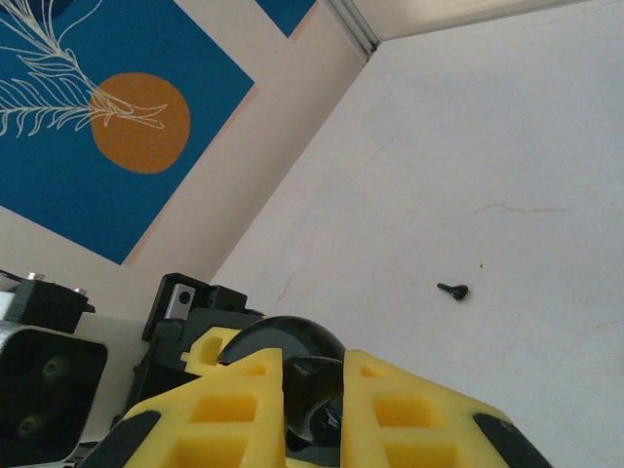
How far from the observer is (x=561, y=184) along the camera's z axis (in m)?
0.356

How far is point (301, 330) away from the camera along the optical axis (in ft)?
0.359

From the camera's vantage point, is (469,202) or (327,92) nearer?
(469,202)

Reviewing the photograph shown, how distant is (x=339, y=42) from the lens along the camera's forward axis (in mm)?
790

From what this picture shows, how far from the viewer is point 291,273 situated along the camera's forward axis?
1.818ft

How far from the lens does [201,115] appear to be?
2.229ft

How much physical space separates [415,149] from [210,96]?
383 mm

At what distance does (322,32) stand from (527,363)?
0.701 meters

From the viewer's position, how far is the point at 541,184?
1.212 ft

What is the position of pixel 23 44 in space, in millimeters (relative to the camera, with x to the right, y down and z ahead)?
(-398, -264, 528)

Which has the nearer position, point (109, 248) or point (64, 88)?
point (64, 88)

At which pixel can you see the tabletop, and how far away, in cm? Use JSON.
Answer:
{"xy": [507, 146], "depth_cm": 42.0}

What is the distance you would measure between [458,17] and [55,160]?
0.679 metres

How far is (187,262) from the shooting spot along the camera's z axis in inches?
29.03

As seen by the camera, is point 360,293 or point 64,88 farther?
point 64,88

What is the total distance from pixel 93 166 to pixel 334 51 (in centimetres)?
51.5

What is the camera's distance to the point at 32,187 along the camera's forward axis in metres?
0.575

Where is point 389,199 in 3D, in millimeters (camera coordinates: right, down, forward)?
(103, -45, 500)
